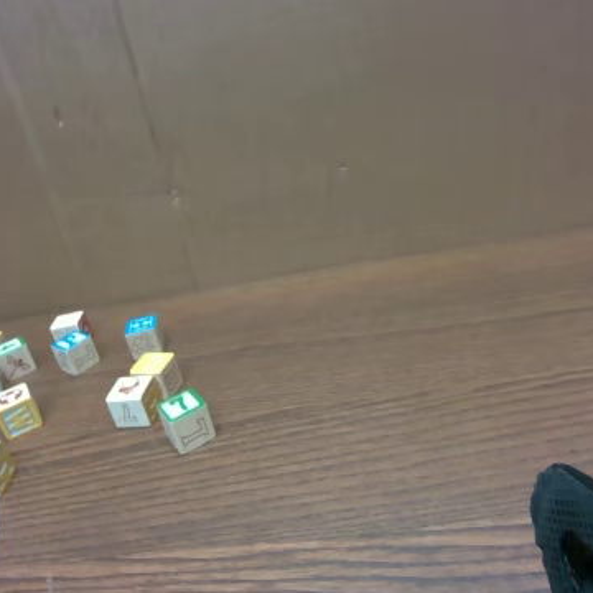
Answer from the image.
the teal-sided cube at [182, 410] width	0.033 m.
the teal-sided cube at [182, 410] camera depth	0.383 m.
